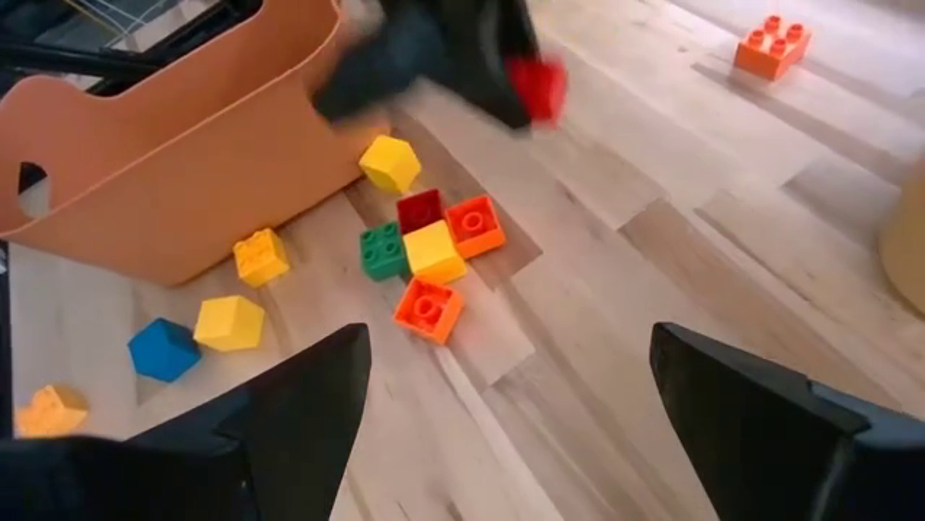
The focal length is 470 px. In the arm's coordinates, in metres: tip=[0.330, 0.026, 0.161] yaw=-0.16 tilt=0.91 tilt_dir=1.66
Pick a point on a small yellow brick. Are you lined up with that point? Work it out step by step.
Small yellow brick: at (390, 164)
Going straight down, the gripper lands at: (586, 444)
Offset right in the picture ≈ -0.115 m
Offset up in the picture ≈ 0.192 m
Picture right, in the arm's axes = (cos(yaw), sin(yaw)) = (cos(-0.16), sin(-0.16)) = (0.987, -0.159)
Picture up, in the arm's axes = (-sin(yaw), cos(yaw)) = (0.159, 0.987)
Move = offset right * picture right + offset up * picture up = -0.115 * (0.987, -0.159) + 0.192 * (0.159, 0.987) = (-0.083, 0.208) m
Target = tip + move = (0.330, 0.026) + (-0.083, 0.208) = (0.247, 0.234) m
Distance to move = sqrt((-0.083)^2 + 0.208^2) = 0.224 m
Lined up (within 0.02 m)? 0.224 >= 0.02, so no
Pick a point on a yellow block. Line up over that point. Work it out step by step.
Yellow block: at (229, 324)
Going straight down, the gripper lands at: (586, 444)
Offset right in the picture ≈ -0.224 m
Offset up in the picture ≈ 0.079 m
Picture right, in the arm's axes = (cos(yaw), sin(yaw)) = (cos(-0.16), sin(-0.16)) = (0.987, -0.159)
Picture up, in the arm's axes = (-sin(yaw), cos(yaw)) = (0.159, 0.987)
Move = offset right * picture right + offset up * picture up = -0.224 * (0.987, -0.159) + 0.079 * (0.159, 0.987) = (-0.209, 0.114) m
Target = tip + move = (0.330, 0.026) + (-0.209, 0.114) = (0.121, 0.140) m
Distance to move = sqrt((-0.209)^2 + 0.114^2) = 0.238 m
Lined up before the move (within 0.02 m)? 0.238 >= 0.02, so no
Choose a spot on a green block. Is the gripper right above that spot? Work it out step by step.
Green block: at (383, 258)
Going straight down, the gripper lands at: (586, 444)
Offset right in the picture ≈ -0.119 m
Offset up in the picture ≈ 0.121 m
Picture right, in the arm's axes = (cos(yaw), sin(yaw)) = (cos(-0.16), sin(-0.16)) = (0.987, -0.159)
Picture up, in the arm's axes = (-sin(yaw), cos(yaw)) = (0.159, 0.987)
Move = offset right * picture right + offset up * picture up = -0.119 * (0.987, -0.159) + 0.121 * (0.159, 0.987) = (-0.098, 0.138) m
Target = tip + move = (0.330, 0.026) + (-0.098, 0.138) = (0.232, 0.164) m
Distance to move = sqrt((-0.098)^2 + 0.138^2) = 0.169 m
Lined up (within 0.02 m)? 0.169 >= 0.02, so no
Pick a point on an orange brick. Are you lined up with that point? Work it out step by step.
Orange brick: at (772, 48)
Going straight down, the gripper lands at: (586, 444)
Offset right in the picture ≈ 0.153 m
Offset up in the picture ≈ 0.238 m
Picture right, in the arm's axes = (cos(yaw), sin(yaw)) = (cos(-0.16), sin(-0.16)) = (0.987, -0.159)
Picture up, in the arm's axes = (-sin(yaw), cos(yaw)) = (0.159, 0.987)
Move = offset right * picture right + offset up * picture up = 0.153 * (0.987, -0.159) + 0.238 * (0.159, 0.987) = (0.189, 0.211) m
Target = tip + move = (0.330, 0.026) + (0.189, 0.211) = (0.519, 0.237) m
Distance to move = sqrt(0.189^2 + 0.211^2) = 0.283 m
Lined up (within 0.02 m)? 0.283 >= 0.02, so no
